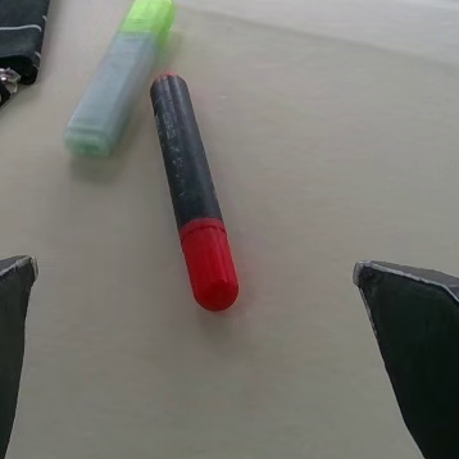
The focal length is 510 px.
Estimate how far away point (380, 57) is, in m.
0.226
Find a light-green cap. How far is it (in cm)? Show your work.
Location: (151, 13)
Opposite edges: (130, 10), (172, 22)
Apparent span = √((172 − 130)² + (22 − 10)²) = 44 px
True span ≈ 2.4 cm
Depth = focal length × true span ÷ apparent span = 510 × 2.4 ÷ 44 = 27.8 cm
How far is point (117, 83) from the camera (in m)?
0.229
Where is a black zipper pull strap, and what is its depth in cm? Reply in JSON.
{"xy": [5, 86], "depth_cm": 25.5}
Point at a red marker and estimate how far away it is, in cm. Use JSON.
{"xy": [213, 281], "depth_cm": 15.7}
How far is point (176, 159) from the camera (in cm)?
19.1
